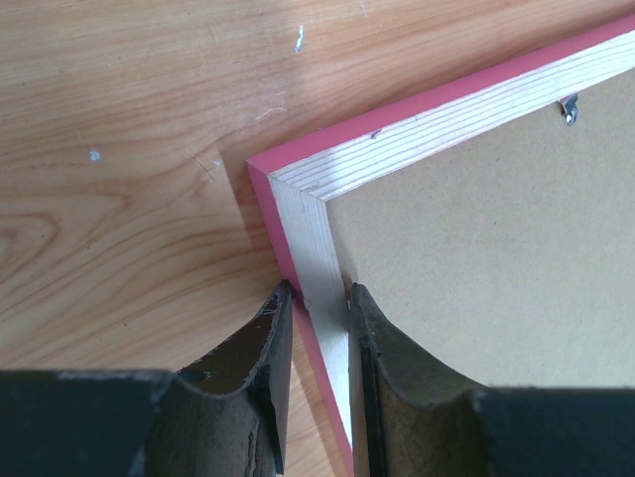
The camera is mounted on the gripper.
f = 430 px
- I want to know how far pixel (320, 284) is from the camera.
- Approx. 14.6cm.
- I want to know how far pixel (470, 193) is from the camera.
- Approx. 16.8cm.
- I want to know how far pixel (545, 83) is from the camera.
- Approx. 15.5cm.
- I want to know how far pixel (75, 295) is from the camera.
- Approx. 12.1cm.
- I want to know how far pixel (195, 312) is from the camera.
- Approx. 14.0cm.
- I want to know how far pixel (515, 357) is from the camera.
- Approx. 23.0cm.
